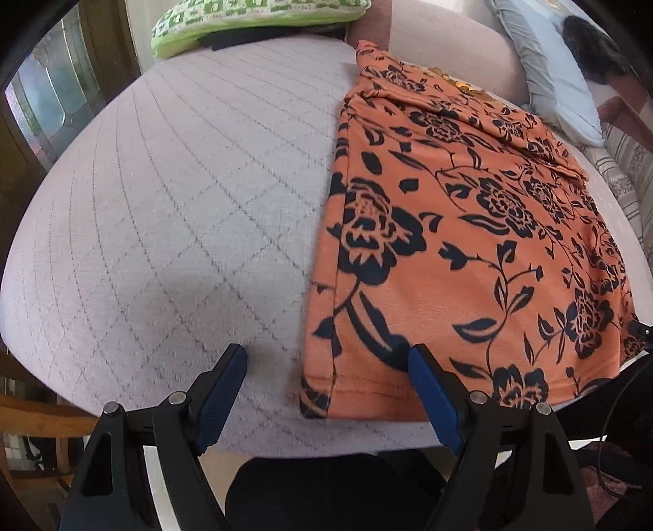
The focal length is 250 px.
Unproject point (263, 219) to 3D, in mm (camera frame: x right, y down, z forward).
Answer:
(-40, -38, 155)

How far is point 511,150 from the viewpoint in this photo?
9.51 inches

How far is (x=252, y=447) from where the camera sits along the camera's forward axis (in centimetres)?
11.2

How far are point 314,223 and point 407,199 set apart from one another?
65 millimetres

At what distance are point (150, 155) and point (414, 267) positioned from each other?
0.838ft

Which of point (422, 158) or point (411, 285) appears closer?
point (411, 285)

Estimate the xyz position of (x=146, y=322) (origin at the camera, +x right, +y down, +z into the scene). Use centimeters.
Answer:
(-10.8, 2.6, 12.2)

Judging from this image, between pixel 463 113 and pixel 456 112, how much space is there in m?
0.01

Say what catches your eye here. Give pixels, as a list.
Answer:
- light blue pillow [547, 73]

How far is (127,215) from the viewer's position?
15.0cm

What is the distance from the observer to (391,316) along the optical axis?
0.12m

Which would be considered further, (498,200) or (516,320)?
(498,200)

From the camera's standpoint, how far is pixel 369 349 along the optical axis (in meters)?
0.12

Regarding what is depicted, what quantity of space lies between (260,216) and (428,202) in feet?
0.38

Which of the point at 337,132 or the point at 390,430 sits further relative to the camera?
the point at 337,132

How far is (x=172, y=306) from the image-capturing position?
5.01 inches

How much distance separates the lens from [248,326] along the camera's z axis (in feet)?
0.42

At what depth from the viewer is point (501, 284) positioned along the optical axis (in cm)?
13.7
